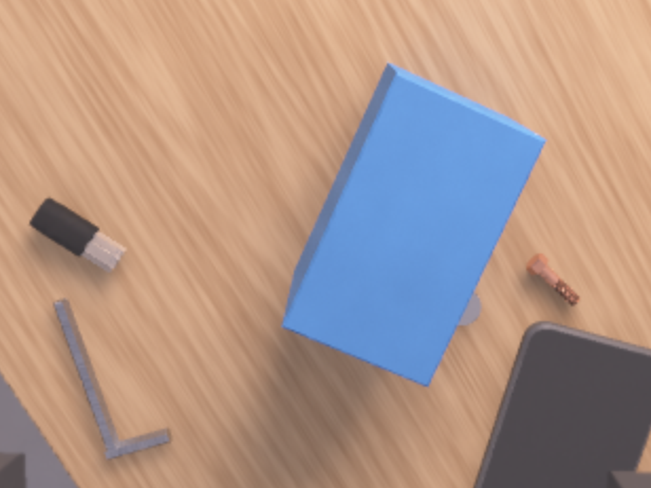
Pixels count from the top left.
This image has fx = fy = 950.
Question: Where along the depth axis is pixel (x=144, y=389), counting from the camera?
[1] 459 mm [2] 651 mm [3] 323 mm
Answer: [1]

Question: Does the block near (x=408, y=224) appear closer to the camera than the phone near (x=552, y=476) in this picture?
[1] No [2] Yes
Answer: [2]

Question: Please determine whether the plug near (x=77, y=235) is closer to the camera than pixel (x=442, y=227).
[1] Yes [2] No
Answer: [2]

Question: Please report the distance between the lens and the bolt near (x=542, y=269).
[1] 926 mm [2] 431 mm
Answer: [2]

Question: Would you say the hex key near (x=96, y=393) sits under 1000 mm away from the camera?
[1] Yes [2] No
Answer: [1]

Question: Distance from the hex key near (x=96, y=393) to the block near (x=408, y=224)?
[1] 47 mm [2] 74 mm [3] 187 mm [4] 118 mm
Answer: [3]

